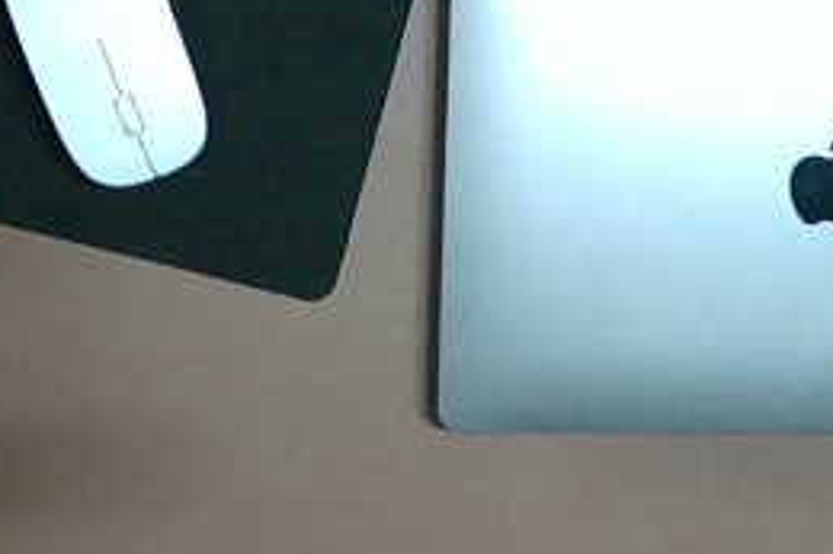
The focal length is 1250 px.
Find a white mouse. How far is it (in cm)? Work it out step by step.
Pixel: (91, 17)
Edge pixels: (31, 65), (172, 13)
Span in the image = √((172 - 31)² + (65 - 13)²) = 150 px
Physical span ≈ 5.6 cm
Distance from the camera = focal length × physical span / span in the image = 1250 × 5.6 / 150 = 46.7 cm
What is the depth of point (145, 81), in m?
0.467
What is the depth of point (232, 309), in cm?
50.4
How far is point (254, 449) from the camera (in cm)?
51.4
